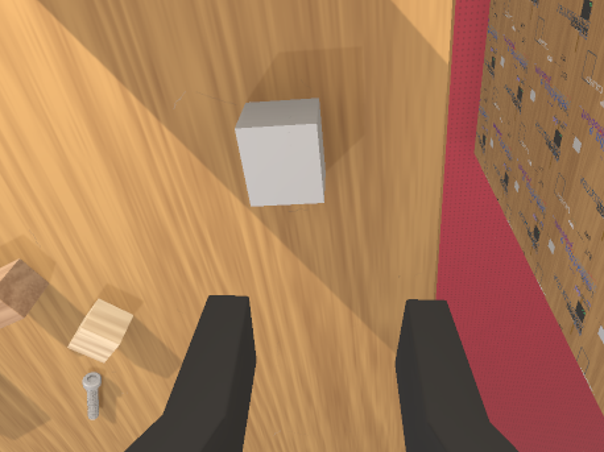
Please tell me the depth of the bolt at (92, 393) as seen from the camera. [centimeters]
44.2 centimeters
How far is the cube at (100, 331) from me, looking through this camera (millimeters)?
363 millimeters
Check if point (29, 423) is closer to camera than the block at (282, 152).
no
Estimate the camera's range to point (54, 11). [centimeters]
24.8 centimeters
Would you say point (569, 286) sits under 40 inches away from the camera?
yes
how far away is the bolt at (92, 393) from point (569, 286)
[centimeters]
62.8 centimeters
